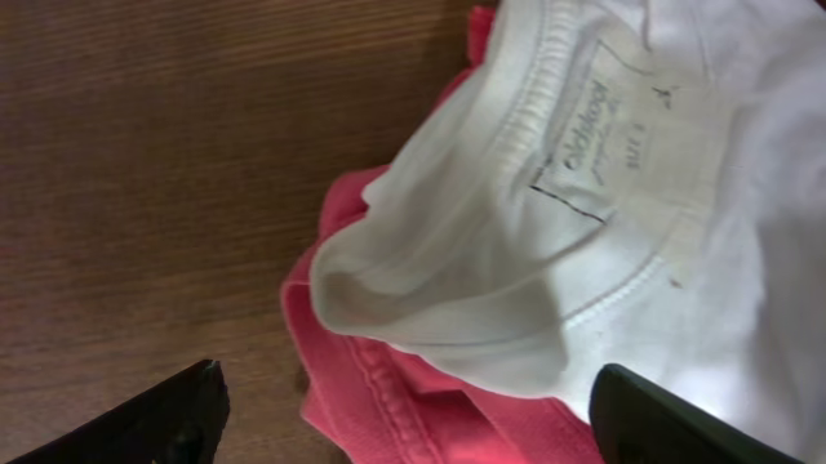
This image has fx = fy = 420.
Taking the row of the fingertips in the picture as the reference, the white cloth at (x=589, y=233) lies above it.
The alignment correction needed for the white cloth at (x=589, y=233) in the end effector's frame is 4.9 cm to the right and 2.3 cm up.
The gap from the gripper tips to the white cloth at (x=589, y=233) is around 6.2 cm.
